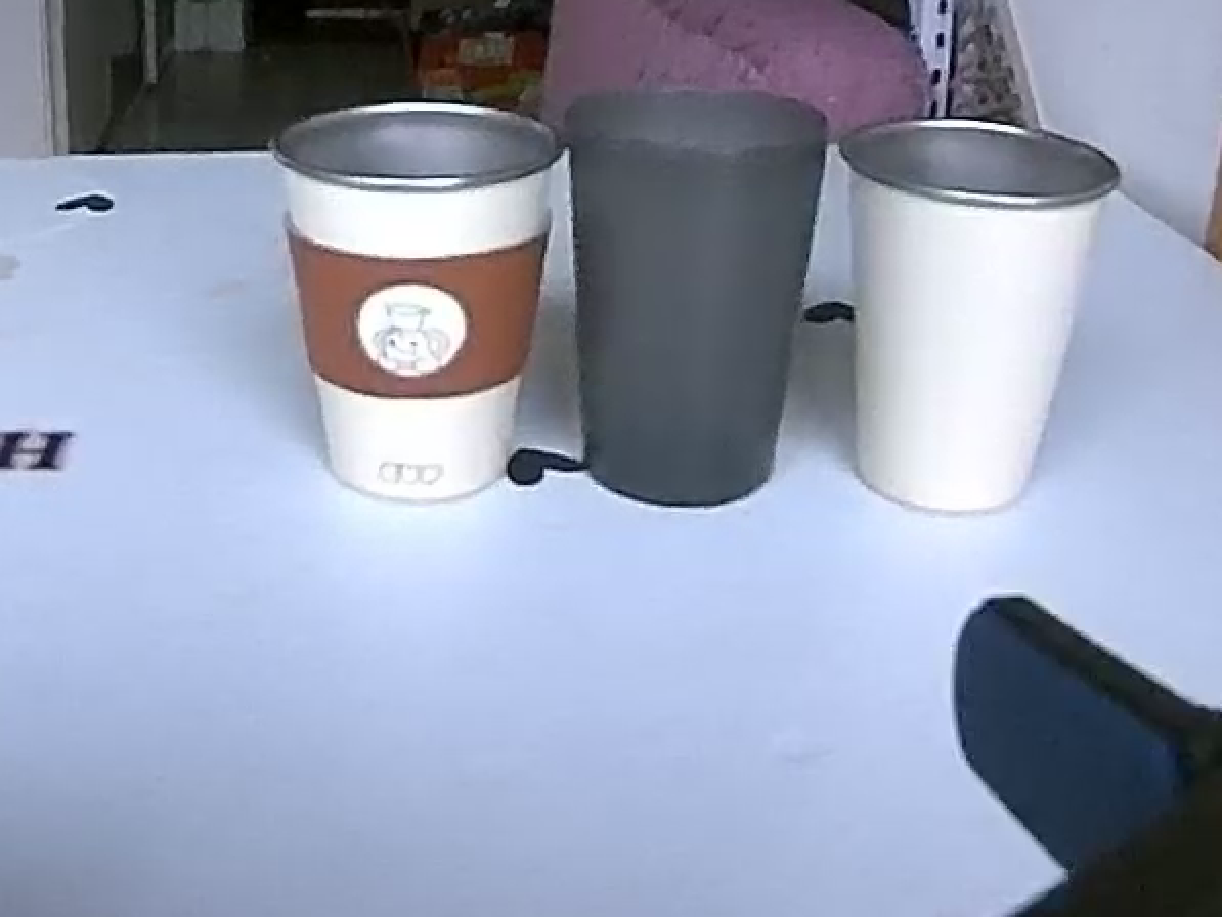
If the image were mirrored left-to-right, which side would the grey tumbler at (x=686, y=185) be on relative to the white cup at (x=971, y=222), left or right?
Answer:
right
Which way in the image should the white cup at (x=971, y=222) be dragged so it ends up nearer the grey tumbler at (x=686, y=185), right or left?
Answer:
left
